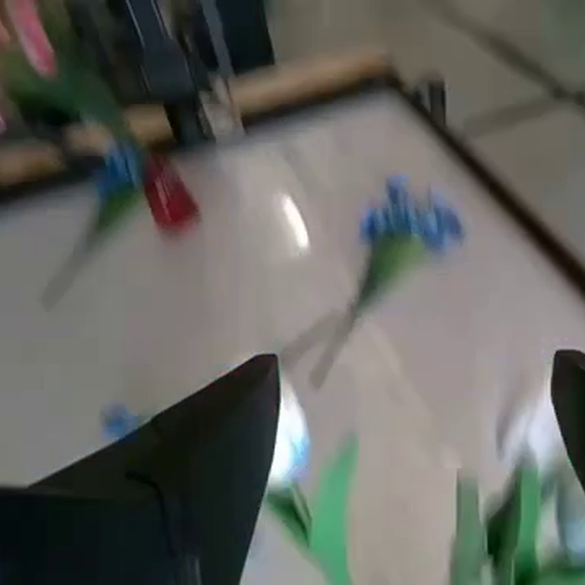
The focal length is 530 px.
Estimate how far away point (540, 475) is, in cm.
48.6
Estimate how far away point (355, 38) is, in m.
2.88
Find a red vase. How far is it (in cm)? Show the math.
Pixel: (173, 205)
Edges: (146, 166), (184, 227)
Size in the image = √((184 - 146)² + (227 - 166)²) = 72 px
Actual size ≈ 9.5 cm
Depth = focal length × actual size / size in the image = 530 × 9.5 / 72 = 69.9 cm
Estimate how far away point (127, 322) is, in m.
0.65
